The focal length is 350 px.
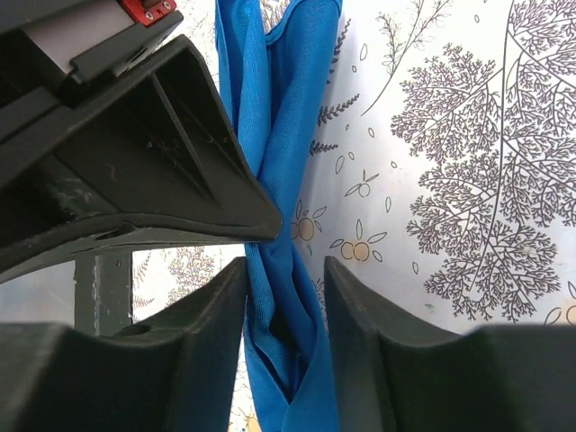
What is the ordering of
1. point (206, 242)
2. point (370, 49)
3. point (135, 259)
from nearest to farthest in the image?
1. point (206, 242)
2. point (370, 49)
3. point (135, 259)

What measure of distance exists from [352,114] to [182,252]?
0.168 meters

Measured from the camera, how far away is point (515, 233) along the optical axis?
14.0 centimetres

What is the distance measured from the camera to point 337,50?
19.5cm

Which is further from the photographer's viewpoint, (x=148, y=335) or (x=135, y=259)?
(x=135, y=259)

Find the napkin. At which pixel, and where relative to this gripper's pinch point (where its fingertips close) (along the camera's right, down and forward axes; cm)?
(279, 108), offset (-0.3, -7.4, 2.4)

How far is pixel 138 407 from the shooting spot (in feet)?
0.164

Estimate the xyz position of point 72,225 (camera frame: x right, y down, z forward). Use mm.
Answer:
(-44, 1, 72)

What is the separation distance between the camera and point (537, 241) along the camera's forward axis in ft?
0.443

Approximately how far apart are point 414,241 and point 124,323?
28.5cm

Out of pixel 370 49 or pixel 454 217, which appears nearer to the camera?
pixel 454 217

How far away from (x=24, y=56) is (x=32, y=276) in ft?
1.774

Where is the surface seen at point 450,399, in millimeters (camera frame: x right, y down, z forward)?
(19, 21, 40)

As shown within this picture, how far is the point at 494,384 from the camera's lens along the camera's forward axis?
1.25 inches

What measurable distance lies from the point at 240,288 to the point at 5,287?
648mm

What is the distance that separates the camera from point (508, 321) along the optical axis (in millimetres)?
140

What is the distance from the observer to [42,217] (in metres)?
0.076

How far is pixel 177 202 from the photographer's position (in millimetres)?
109
